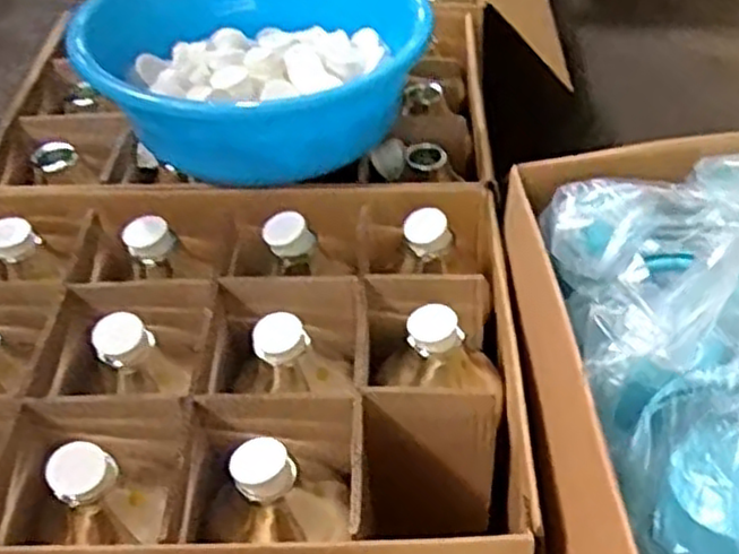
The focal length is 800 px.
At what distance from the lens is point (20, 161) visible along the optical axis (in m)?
1.02

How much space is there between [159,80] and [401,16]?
35.3 centimetres

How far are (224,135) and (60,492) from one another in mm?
411

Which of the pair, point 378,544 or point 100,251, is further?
point 100,251

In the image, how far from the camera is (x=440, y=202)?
0.91 m

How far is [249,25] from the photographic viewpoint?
43.18 inches

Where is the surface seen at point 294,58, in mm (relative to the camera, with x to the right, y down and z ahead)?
(-84, -255, 996)

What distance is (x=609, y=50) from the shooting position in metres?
1.86

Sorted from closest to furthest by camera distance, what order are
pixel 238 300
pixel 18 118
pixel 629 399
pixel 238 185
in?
pixel 629 399 → pixel 238 300 → pixel 238 185 → pixel 18 118

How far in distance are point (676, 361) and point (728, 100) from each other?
1.42 m

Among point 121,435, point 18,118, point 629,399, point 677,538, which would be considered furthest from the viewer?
point 18,118

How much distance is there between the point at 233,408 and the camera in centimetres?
72.2

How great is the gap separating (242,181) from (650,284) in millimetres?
503

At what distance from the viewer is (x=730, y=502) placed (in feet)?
1.70

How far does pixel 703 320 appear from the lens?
570 mm

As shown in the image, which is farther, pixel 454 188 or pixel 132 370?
pixel 454 188

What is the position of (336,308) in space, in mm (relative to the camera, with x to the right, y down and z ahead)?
(-31, 33, 816)

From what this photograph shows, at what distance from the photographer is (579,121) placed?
67.17 inches

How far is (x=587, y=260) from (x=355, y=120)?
0.32 metres

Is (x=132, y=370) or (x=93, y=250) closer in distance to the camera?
(x=132, y=370)

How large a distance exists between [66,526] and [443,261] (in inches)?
17.06

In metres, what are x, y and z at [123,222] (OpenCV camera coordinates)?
(-0.262, -0.056, 0.911)

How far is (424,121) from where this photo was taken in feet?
3.49
